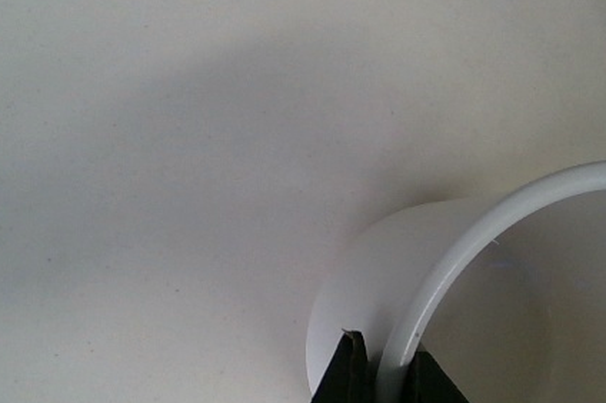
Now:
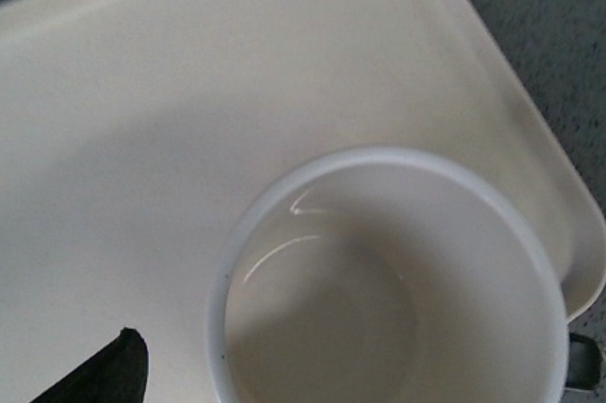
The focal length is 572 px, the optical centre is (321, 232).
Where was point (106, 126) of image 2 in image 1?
[182, 51]
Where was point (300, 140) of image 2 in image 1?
[415, 90]
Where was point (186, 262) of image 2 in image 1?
[270, 229]
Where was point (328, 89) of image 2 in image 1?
[452, 28]
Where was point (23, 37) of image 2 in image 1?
out of view
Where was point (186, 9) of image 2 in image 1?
out of view
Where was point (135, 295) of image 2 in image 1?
[207, 264]
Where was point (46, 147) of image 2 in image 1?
[108, 72]
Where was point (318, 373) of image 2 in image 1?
hidden
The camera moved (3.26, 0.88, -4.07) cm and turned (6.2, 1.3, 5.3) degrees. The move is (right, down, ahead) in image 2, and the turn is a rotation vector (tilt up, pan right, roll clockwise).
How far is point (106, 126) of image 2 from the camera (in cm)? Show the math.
In image 1: (182, 51)
Lens distortion: small
With the camera's turn undone = (182, 51) rotated by (-6.2, -1.3, -5.3) degrees = (159, 130)
Parallax in x = 159 - 106 = 53 px
Pixels from centre = 159 - 321 = -162 px
Depth = (focal length · move right - pixels from centre · move ahead) / parallax = (572 · 3.26 - (-162) · (-4.07)) / 53 = (1864.72 - 659.34) / 53 = 1205.38 / 53 = 22.7 cm
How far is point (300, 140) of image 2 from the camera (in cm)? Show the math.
In image 1: (415, 90)
Lens distortion: small
With the camera's turn undone = (415, 90) rotated by (-6.2, -1.3, -5.3) degrees = (390, 147)
Parallax in x = 390 - 300 = 90 px
Pixels from centre = 390 - 321 = 69 px
Depth = (focal length · move right - pixels from centre · move ahead) / parallax = (572 · 3.26 - 69 · (-4.07)) / 90 = (1864.72 - (-280.83)) / 90 = 2145.55 / 90 = 23.8 cm
